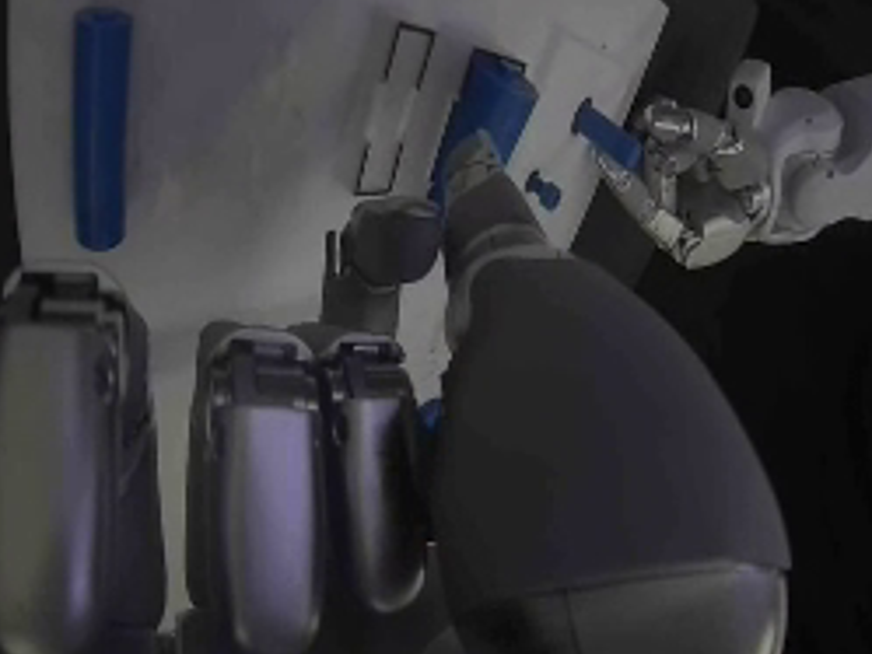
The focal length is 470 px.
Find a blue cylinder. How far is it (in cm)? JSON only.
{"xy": [103, 36], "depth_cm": 8.8}
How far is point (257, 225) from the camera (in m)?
0.163
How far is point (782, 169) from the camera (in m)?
0.311
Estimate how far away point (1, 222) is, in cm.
9.9
